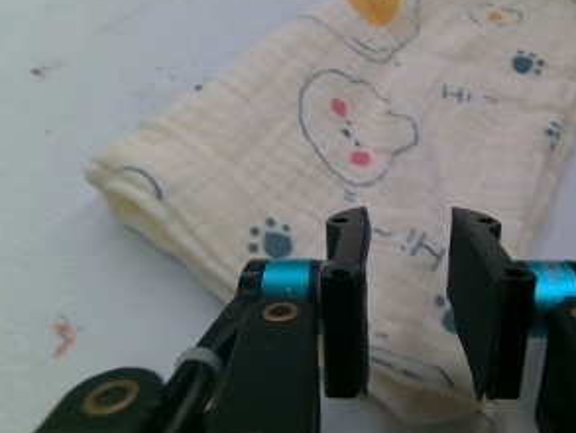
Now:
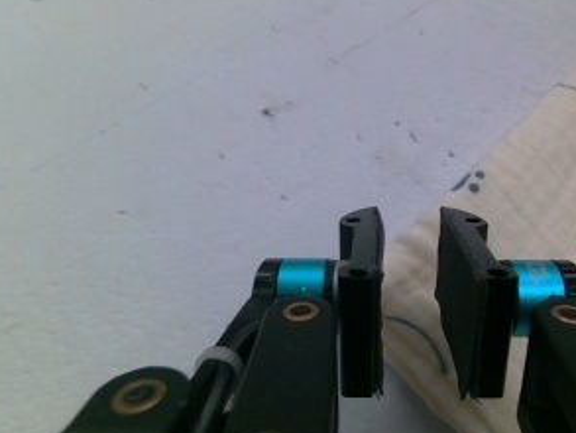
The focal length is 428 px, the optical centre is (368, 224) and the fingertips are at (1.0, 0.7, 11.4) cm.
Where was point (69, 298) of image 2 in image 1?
out of view
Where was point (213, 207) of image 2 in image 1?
out of view
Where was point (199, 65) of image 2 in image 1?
out of view
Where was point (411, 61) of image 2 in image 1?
[176, 23]
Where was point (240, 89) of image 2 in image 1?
[11, 55]
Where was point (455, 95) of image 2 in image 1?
[210, 43]
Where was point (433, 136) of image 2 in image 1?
[188, 75]
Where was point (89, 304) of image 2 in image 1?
out of view
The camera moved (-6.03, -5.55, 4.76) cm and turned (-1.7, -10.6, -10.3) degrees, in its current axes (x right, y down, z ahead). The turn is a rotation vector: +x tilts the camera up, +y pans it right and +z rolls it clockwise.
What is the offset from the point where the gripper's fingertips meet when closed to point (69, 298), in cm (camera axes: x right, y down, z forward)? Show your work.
Match in image 1: out of view, so can't triangulate
Depth by eye: about 12.8 cm
Right of the camera = (x - centre x) * depth / focal length = (69 - 368) * 12.8 / 428 = -8.9 cm
Down from the camera = (y - centre y) * depth / focal length = (298 - 224) * 12.8 / 428 = 2.2 cm
Offset = (right, down, depth) - fingertips = (-8.9, 2.2, 12.8) - (1.0, 0.7, 11.4) = (-9.9, 1.5, 1.4) cm
Would closing now pinch that exact spot? no
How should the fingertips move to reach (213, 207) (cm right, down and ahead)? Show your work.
Match in image 1: out of view, so can't triangulate
Depth by eye: about 14.7 cm
Right of the camera = (x - centre x) * depth / focal length = (213 - 368) * 14.7 / 428 = -5.3 cm
Down from the camera = (y - centre y) * depth / focal length = (207 - 224) * 14.7 / 428 = -0.6 cm
Offset = (right, down, depth) - fingertips = (-5.3, -0.6, 14.7) - (1.0, 0.7, 11.4) = (-6.3, -1.3, 3.3) cm
Would closing now pinch that exact spot? no
